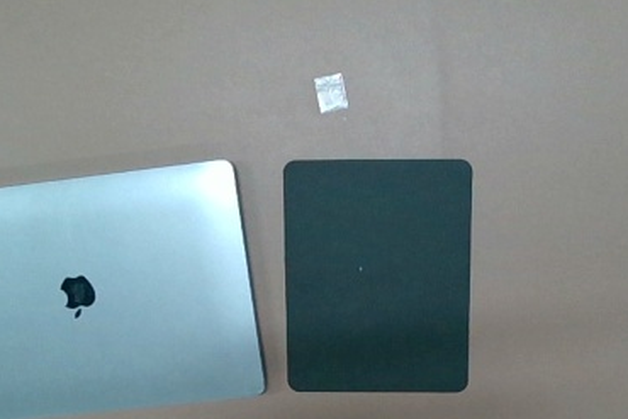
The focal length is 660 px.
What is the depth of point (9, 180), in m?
0.580
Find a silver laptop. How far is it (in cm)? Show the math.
Position in the image: (75, 296)
Edge pixels: (67, 181), (96, 411)
Size in pixels = √((96 - 67)² + (411 - 181)²) = 232 px
Physical size ≈ 21.1 cm
Distance from the camera = focal length · physical size / size in pixels = 660 · 21.1 / 232 = 60.0 cm
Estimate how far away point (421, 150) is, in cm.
56.3
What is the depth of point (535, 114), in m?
0.555
